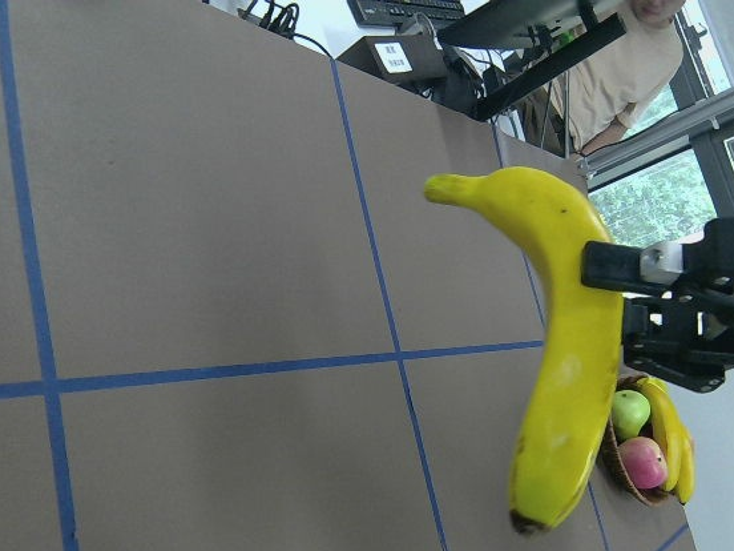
Where along the depth axis is the green apple at (x=630, y=406), counting from the camera?
Answer: 103.9 centimetres
Does the red apple at (x=642, y=458) surpass 4 centimetres in width? Write 1 for yes and 0 for no.
Answer: 1
Please estimate how far the red apple at (x=642, y=458) lies from the green apple at (x=630, y=406).
Answer: 8.9 centimetres
